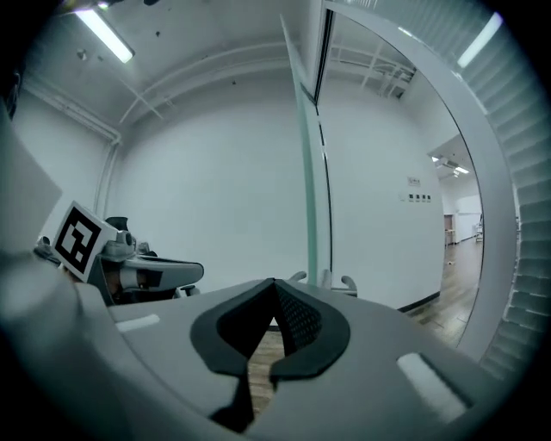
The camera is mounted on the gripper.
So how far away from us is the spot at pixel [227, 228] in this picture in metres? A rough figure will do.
around 1.2 m
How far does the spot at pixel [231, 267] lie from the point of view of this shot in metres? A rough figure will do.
around 1.2 m
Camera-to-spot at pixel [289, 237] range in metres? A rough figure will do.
around 1.1 m
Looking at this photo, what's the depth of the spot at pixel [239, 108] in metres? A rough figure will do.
around 1.4 m
